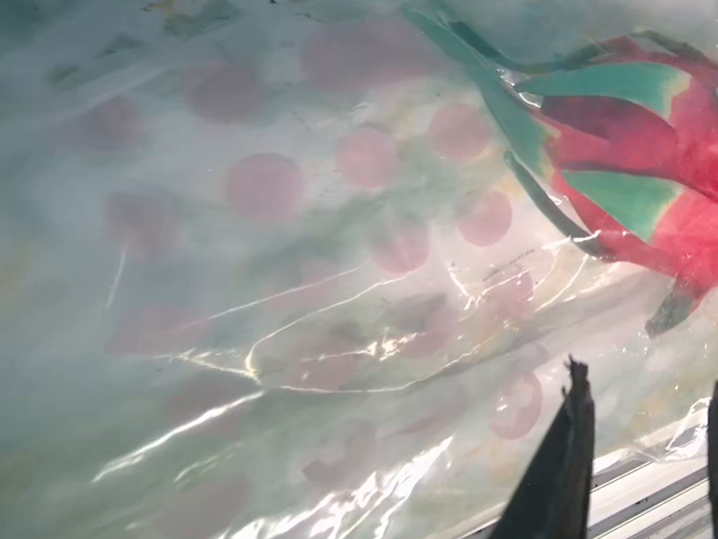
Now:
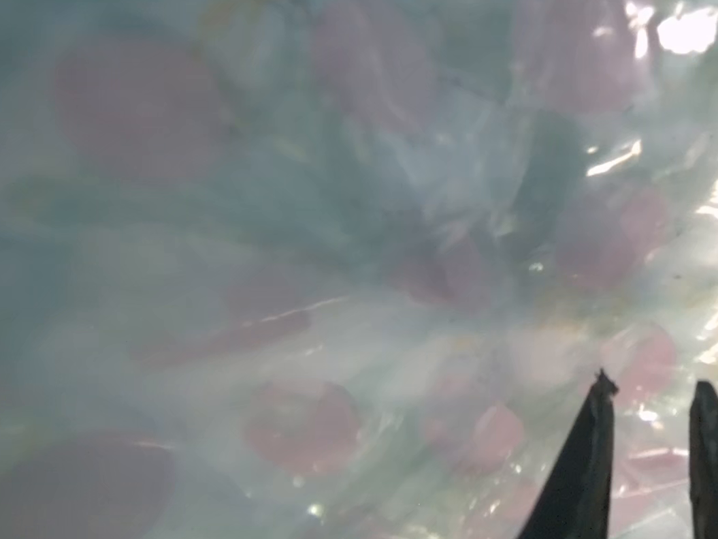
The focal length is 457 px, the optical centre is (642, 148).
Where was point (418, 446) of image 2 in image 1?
[288, 242]
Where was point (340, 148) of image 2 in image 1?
[245, 53]
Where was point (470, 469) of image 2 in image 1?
[323, 260]
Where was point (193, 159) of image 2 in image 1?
[164, 59]
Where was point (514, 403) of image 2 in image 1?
[349, 209]
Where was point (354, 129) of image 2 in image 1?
[253, 43]
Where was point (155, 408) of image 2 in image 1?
[117, 214]
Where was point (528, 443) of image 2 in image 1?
[360, 239]
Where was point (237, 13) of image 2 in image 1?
out of view
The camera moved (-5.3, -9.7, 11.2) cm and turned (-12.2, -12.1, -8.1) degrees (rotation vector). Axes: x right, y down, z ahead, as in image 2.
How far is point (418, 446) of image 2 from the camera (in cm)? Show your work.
Same point in image 1: (288, 242)
Lens distortion: small, but non-square pixels can throw off triangulation
Depth ≈ 11.5 cm
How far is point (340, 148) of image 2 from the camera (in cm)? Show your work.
Same point in image 1: (245, 53)
Lens distortion: small
Corrected for the turn = (245, 53) rotated by (12.2, 12.1, 8.1) degrees = (390, -79)
Parallax in y = -79 - 148 = -227 px
Pixels from centre = -79 - 148 = -227 px
Depth = (focal length · move down - pixels from centre · move ahead) / parallax = (457 · (-9.7) - (-227) · 11.2) / (-227) = (-4432.9 - (-2542.4)) / (-227) = -1890.5 / (-227) = 8.3 cm
